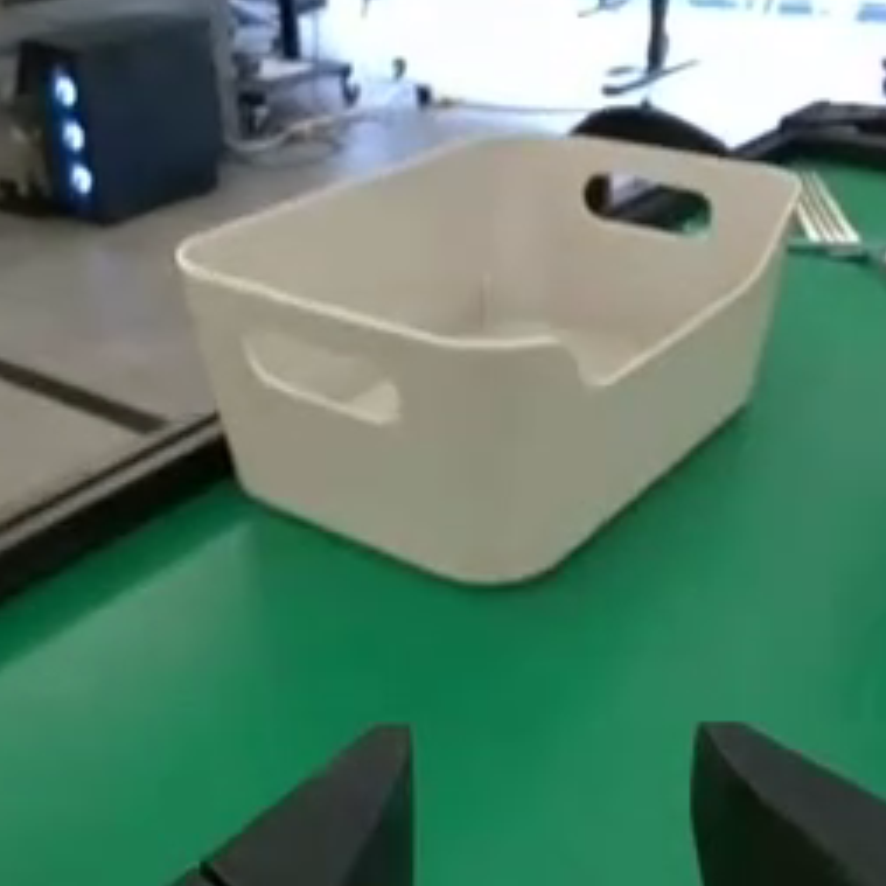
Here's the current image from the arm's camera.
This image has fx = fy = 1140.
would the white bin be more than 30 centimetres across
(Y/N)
N
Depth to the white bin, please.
29.2 centimetres
